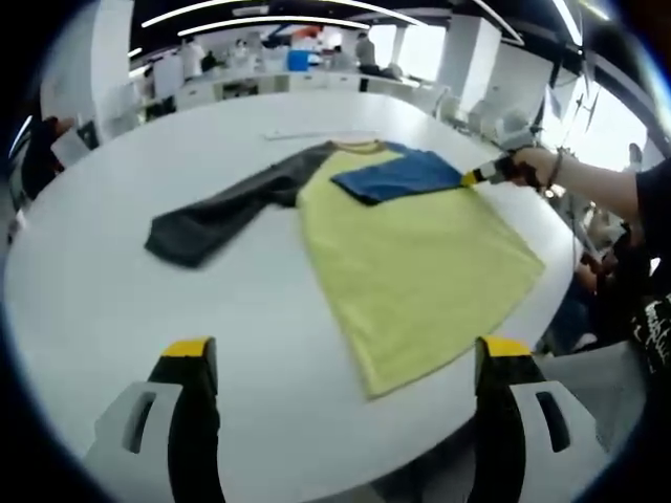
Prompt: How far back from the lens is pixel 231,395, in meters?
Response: 0.133

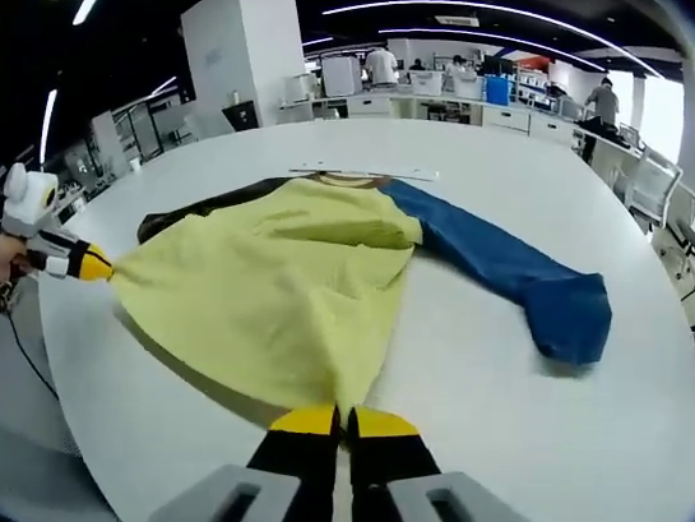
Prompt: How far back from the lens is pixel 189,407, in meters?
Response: 0.153

